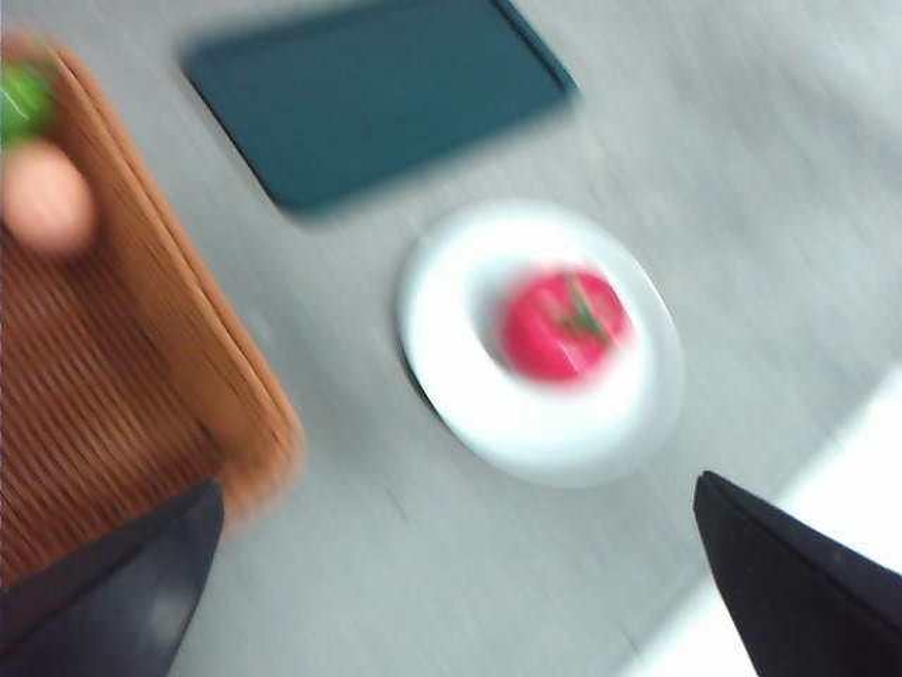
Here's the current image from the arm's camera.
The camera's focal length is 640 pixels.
Operator: From the camera's view, does the tomato near 565,325 add to the count of things on the gripper's left side?
Robot: no
Operator: If I nudge the tomato near 565,325 horizontally to decrease its separation from the gripper, does it move right or left?
Robot: left
